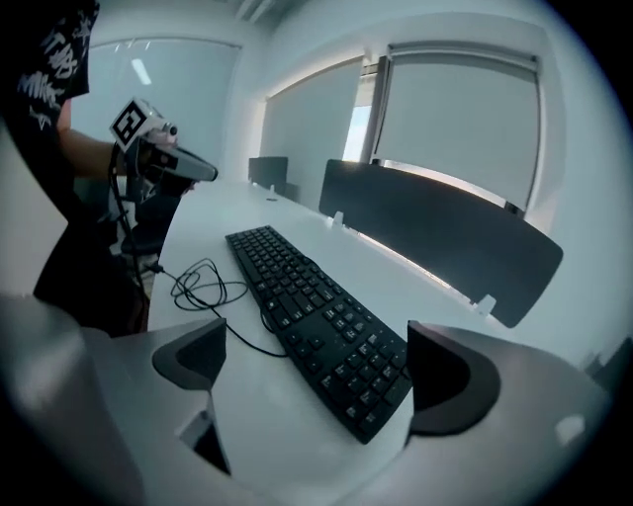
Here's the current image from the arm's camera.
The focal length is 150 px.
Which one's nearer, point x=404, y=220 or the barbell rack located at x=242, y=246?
not in frame
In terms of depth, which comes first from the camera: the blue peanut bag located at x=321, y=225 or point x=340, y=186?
no blue peanut bag in view
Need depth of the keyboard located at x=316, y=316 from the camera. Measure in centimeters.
19.4 centimeters
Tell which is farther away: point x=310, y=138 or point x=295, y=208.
point x=310, y=138
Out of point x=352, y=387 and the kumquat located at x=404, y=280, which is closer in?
not in the image
